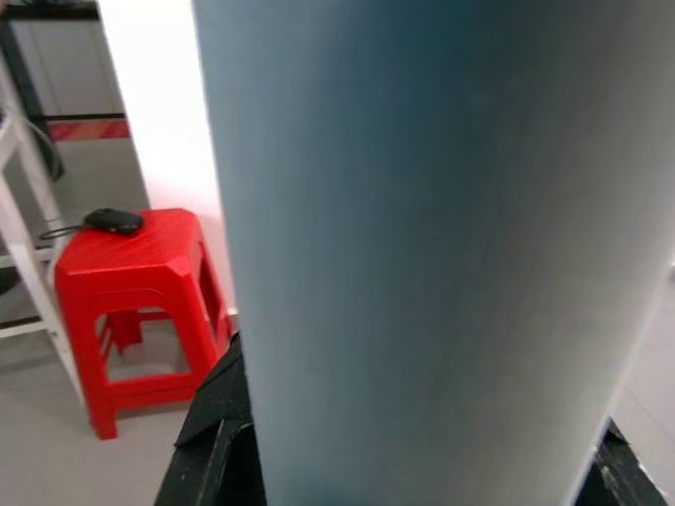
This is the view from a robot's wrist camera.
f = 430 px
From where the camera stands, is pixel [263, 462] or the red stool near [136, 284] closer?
pixel [263, 462]
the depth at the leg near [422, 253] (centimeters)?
4.5
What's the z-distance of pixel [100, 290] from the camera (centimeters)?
80.3
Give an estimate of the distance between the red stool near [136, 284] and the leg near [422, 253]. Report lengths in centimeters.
85.7
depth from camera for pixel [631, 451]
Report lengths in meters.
0.065
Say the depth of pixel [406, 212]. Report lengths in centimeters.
4.4
